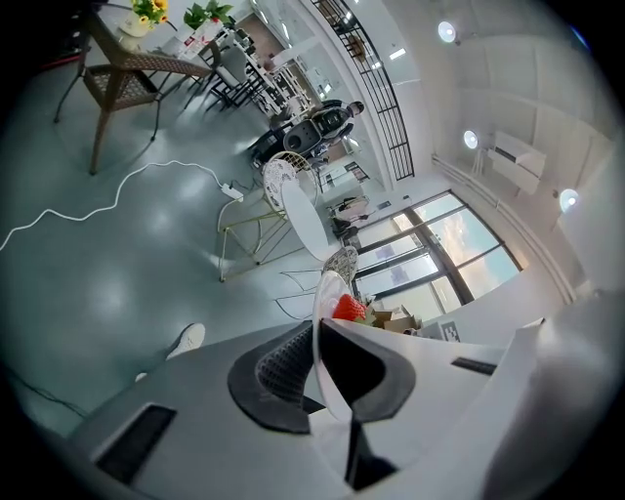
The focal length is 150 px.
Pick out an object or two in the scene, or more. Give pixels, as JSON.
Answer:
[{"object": "strawberry", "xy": [348, 310]}, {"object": "plate", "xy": [330, 293]}]

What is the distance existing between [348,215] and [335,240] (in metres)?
1.068

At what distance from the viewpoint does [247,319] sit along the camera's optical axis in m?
0.946

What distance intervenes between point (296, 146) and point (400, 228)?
169.37 inches

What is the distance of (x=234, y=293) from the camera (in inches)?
37.12

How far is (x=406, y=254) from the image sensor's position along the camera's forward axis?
3.958 metres

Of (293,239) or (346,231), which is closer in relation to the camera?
(293,239)

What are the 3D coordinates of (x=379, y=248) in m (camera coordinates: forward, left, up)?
(4.551, -2.069, 0.041)

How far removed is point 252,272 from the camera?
1.177 meters

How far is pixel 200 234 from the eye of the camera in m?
0.851

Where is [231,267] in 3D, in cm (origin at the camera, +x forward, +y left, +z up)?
(100.3, 61.1, -12.7)

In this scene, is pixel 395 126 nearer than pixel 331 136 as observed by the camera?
No

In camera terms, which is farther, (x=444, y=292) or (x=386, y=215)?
(x=386, y=215)

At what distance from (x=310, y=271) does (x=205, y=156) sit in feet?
6.199

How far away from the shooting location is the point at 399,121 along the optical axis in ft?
11.369

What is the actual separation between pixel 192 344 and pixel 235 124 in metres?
2.758

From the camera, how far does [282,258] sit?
1.680 meters

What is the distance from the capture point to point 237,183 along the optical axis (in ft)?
4.533
